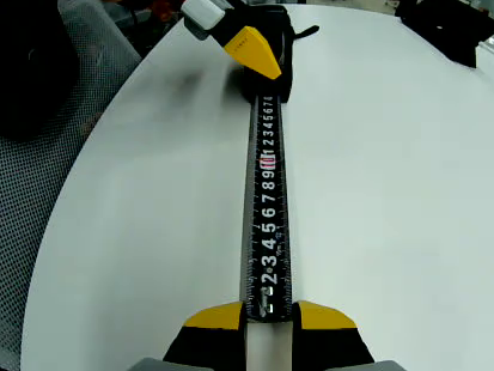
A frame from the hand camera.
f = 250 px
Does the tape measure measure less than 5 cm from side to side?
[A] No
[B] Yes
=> B
